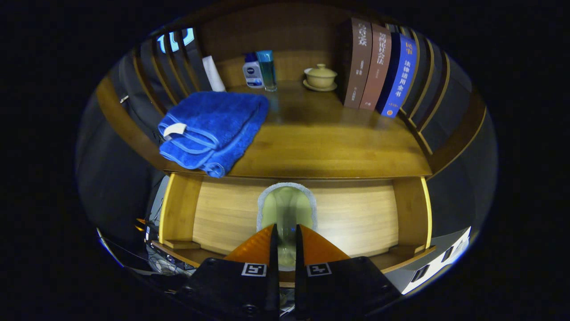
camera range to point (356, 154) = 21.2 cm
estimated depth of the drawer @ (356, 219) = 25.3 cm
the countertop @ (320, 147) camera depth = 22.4 cm
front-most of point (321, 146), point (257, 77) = point (321, 146)
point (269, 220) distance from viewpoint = 14.7 cm
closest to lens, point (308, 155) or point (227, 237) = point (308, 155)
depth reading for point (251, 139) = 23.4 cm
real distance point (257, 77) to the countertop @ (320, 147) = 28.4 cm
